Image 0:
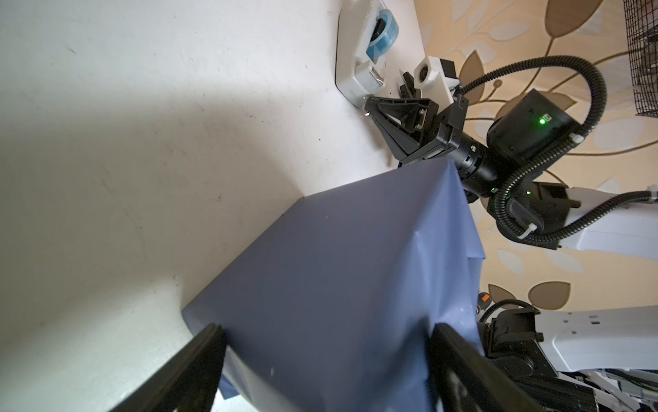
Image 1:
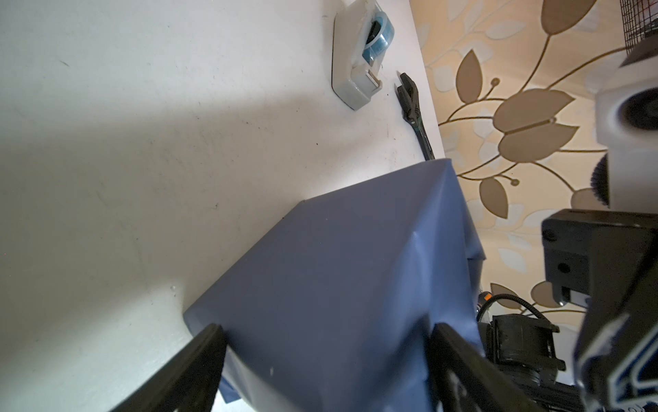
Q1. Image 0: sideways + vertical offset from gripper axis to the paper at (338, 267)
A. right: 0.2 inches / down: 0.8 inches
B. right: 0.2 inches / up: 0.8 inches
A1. B. right: 0.2 inches / up: 0.8 inches

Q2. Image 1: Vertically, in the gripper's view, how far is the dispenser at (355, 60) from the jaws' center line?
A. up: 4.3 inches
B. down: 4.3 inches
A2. A. up: 4.3 inches

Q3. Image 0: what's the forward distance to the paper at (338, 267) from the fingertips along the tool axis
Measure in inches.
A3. 0.6 inches.

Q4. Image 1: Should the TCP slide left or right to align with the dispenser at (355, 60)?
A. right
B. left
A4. A. right

